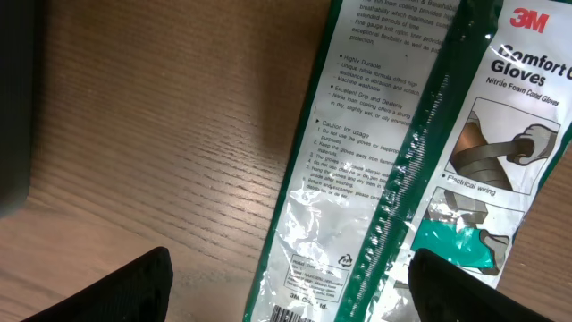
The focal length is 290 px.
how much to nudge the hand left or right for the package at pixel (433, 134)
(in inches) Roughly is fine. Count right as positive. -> +3
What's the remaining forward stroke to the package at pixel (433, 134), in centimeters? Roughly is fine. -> 6
